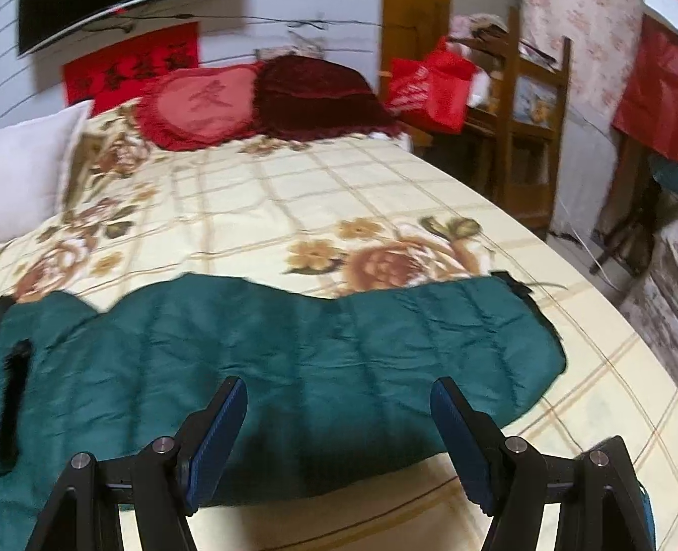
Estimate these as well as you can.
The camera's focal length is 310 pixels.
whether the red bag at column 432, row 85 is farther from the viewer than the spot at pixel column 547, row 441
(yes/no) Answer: Yes
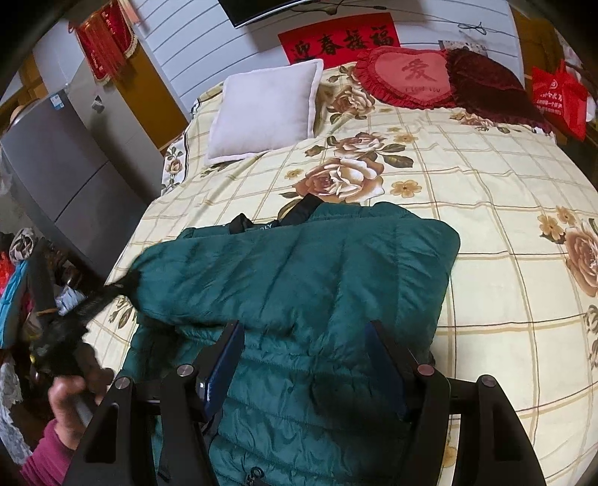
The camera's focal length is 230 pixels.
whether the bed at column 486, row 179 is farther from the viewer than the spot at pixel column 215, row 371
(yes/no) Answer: Yes
